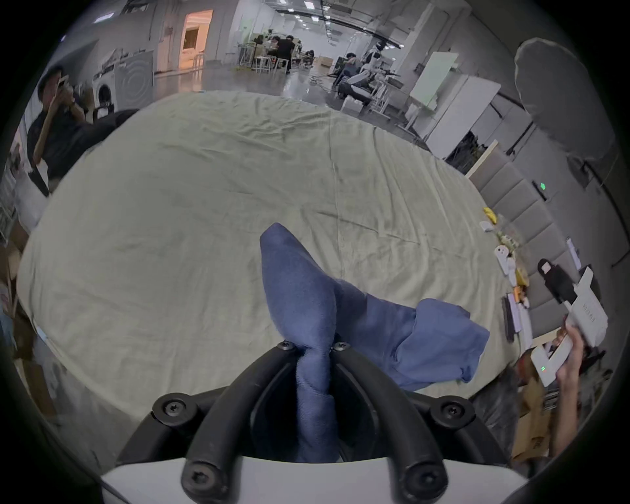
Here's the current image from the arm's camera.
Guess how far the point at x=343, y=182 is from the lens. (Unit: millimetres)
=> 413 millimetres
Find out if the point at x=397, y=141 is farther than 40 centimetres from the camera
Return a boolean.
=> true
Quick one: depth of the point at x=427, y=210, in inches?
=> 19.1 inches
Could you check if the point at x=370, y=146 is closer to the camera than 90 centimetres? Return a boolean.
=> true
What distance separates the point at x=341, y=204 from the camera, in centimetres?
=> 36.9 centimetres
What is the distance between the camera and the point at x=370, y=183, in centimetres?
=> 45.0 centimetres
